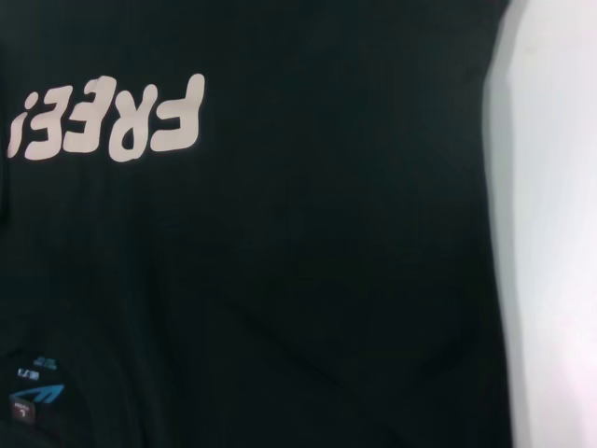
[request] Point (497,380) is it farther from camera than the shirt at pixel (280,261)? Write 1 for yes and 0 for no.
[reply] 0
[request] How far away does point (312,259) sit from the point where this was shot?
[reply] Roughly 26.1 cm.
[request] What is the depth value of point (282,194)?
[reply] Roughly 27.9 cm.
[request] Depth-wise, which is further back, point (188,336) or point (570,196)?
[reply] Point (188,336).
